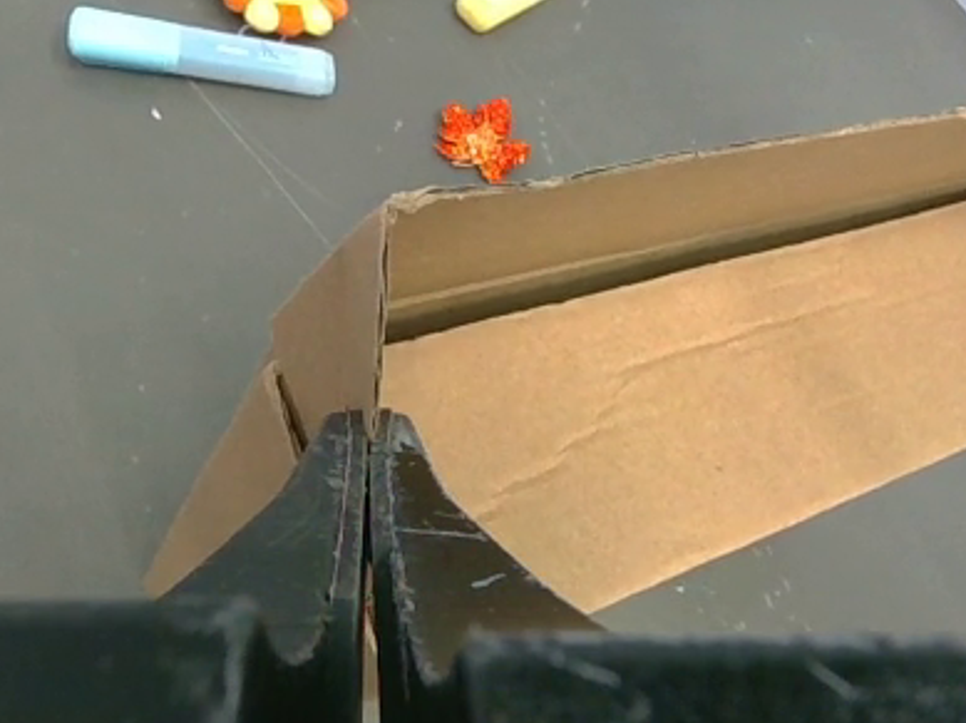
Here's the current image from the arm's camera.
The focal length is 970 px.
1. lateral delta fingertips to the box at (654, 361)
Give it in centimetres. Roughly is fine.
right 6
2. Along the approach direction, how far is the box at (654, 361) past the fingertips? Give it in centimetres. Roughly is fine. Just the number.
5
